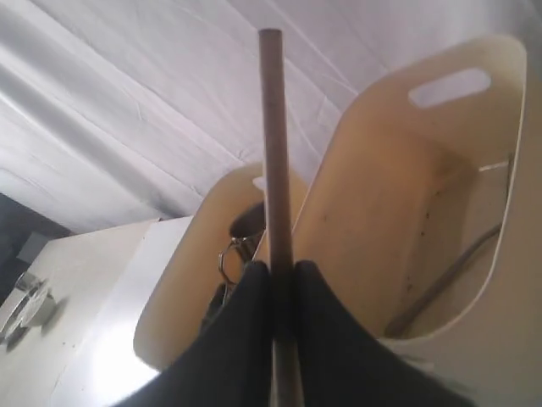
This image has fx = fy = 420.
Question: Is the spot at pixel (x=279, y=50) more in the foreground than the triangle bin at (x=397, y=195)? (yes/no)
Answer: yes

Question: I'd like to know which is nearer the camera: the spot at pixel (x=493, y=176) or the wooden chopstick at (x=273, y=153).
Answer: the wooden chopstick at (x=273, y=153)

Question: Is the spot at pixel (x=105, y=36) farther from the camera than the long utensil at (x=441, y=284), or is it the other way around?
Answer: the spot at pixel (x=105, y=36)

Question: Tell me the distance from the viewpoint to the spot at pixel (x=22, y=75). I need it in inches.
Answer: approx. 32.7 in

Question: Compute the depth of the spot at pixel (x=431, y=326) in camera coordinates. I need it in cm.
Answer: approx. 39.1 cm

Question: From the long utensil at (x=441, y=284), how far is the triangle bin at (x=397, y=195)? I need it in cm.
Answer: approx. 10.4 cm

